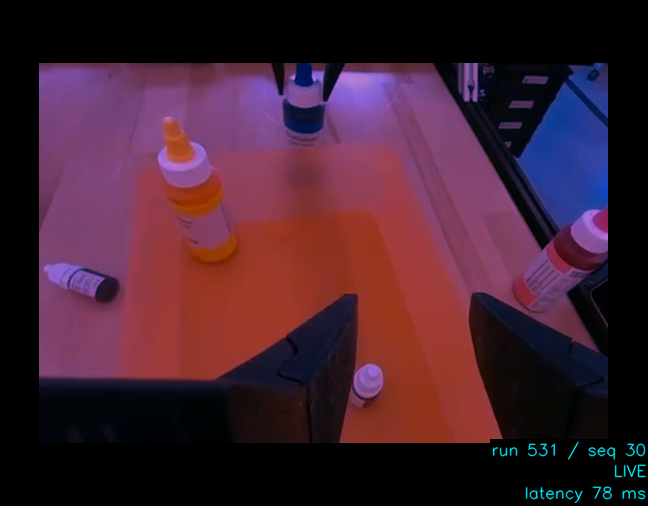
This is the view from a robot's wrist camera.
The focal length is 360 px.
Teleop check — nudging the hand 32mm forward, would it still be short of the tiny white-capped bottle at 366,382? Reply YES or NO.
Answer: YES
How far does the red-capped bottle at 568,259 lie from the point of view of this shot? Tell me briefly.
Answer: I'd say 252mm.
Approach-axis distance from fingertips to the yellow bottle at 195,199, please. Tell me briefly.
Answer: Approximately 125mm.
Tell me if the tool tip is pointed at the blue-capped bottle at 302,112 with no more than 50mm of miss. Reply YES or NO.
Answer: NO
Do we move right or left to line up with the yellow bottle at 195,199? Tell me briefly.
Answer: Left, I think.
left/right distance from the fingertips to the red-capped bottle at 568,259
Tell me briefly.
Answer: 128mm right, approximately.
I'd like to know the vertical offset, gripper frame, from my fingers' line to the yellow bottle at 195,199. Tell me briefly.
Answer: Nudge it 7mm up.
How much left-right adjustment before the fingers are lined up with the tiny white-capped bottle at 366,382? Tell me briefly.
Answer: 13mm left, approximately.
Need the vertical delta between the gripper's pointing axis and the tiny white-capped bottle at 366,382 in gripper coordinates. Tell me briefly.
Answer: 89mm down.
